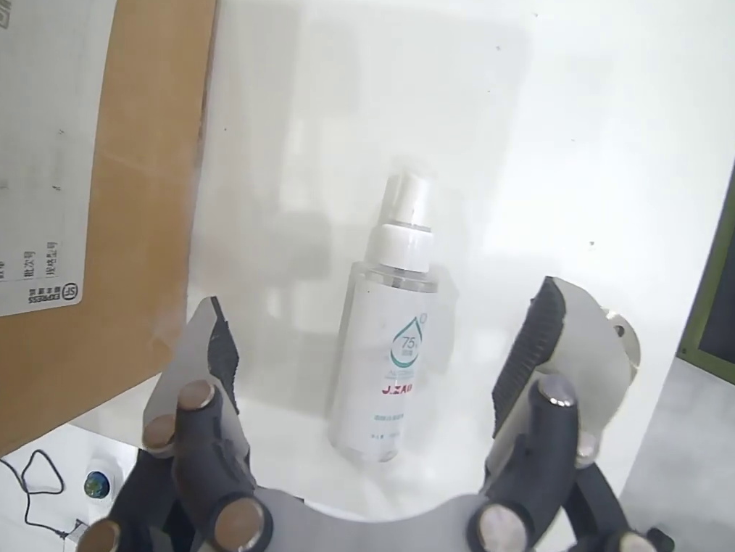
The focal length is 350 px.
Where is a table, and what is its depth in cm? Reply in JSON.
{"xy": [436, 67], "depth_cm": 17.2}
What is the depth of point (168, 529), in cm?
7.0
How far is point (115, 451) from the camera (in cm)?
57.1
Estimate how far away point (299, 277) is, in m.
0.199
